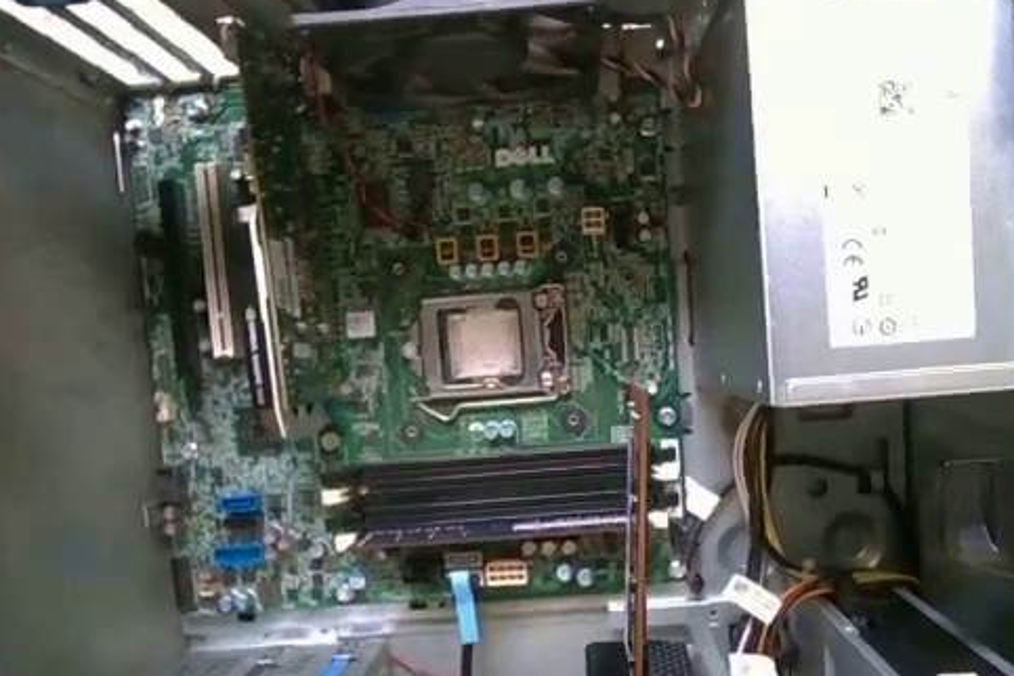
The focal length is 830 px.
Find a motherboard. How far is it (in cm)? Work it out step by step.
Position in the image: (406, 305)
Edge pixels: (148, 331), (674, 302)
Size in the image = √((674 − 148)² + (331 − 302)²) = 527 px
Physical size ≈ 24.4 cm
Depth = focal length × physical size / size in the image = 830 × 24.4 / 527 = 38.4 cm
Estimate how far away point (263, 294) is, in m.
0.312
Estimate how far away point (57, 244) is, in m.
0.327
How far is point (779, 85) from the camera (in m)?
0.235
